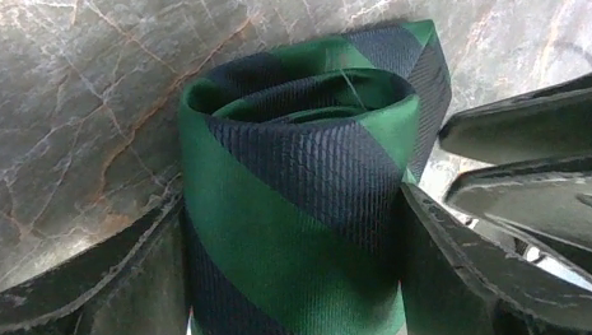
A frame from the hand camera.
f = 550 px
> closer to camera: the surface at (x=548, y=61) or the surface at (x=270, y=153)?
surface at (x=270, y=153)
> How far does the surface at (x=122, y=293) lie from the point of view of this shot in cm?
8.3
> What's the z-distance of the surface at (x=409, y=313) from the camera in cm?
12.5
